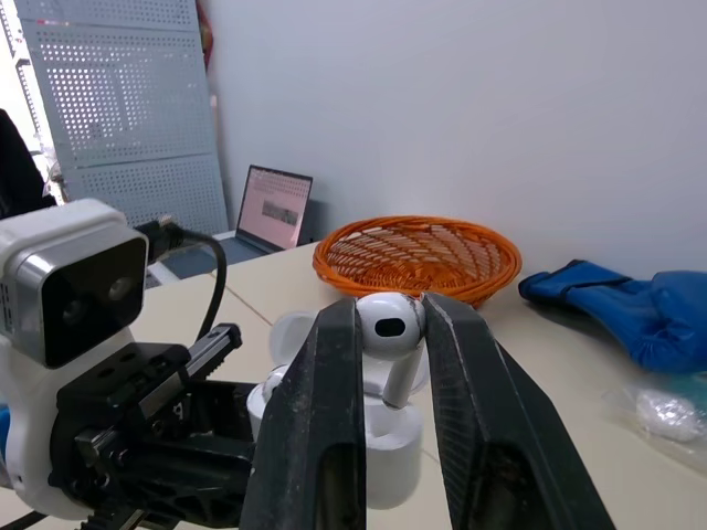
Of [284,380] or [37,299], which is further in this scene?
[37,299]

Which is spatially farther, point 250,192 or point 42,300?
point 250,192

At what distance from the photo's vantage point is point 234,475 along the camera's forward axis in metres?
0.13

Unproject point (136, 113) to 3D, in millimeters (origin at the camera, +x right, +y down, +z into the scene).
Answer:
(-670, -473, 1309)

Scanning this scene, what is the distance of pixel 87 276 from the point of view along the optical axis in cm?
13.8

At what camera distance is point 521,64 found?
1.999 ft

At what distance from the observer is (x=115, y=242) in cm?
14.4

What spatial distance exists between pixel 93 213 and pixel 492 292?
1.507 feet

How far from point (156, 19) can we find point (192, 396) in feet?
4.71

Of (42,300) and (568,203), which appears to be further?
(568,203)

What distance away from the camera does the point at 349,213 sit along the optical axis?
3.186 feet

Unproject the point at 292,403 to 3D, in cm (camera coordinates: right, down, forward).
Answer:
(-0.9, 2.0, 6.5)

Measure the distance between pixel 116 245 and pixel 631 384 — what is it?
495 millimetres

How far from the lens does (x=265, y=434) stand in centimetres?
6.2

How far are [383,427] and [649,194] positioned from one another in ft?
1.82

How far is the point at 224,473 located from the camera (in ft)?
0.43

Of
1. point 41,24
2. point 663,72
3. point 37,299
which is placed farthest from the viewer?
point 41,24

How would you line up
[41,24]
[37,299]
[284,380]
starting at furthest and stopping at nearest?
1. [41,24]
2. [37,299]
3. [284,380]

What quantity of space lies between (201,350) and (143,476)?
0.213 ft

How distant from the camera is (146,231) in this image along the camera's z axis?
16.5 centimetres

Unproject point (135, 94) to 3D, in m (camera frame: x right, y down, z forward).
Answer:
(-0.666, -0.524, 1.293)

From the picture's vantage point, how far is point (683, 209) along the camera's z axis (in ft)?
1.64

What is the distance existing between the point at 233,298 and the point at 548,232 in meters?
0.47
